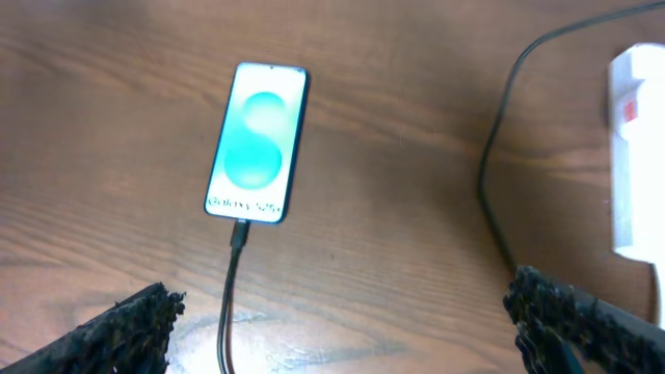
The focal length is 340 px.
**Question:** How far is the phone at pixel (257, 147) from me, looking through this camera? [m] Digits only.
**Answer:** 0.321

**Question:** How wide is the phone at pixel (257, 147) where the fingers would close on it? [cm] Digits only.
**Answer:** 7.5

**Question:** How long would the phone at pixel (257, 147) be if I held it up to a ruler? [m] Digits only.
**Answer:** 0.159

